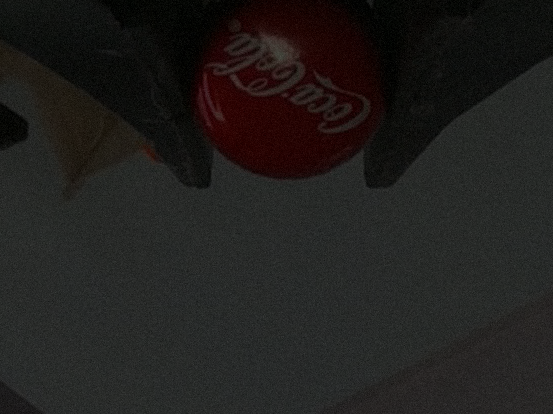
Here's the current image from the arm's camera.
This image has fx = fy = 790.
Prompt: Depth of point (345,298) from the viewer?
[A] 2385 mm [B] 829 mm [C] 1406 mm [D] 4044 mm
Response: B

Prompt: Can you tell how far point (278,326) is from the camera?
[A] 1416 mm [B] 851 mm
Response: B

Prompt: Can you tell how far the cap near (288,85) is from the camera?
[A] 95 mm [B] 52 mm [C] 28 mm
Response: A

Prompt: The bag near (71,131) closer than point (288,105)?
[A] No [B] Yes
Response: A

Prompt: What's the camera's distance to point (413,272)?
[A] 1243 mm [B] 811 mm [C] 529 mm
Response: B

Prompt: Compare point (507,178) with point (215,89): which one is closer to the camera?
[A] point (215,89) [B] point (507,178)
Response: A

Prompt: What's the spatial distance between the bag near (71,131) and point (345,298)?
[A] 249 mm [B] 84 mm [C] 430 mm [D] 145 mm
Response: C

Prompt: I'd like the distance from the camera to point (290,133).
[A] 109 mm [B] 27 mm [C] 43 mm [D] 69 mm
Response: A

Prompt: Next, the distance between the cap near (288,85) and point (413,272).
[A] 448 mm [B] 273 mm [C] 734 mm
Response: C

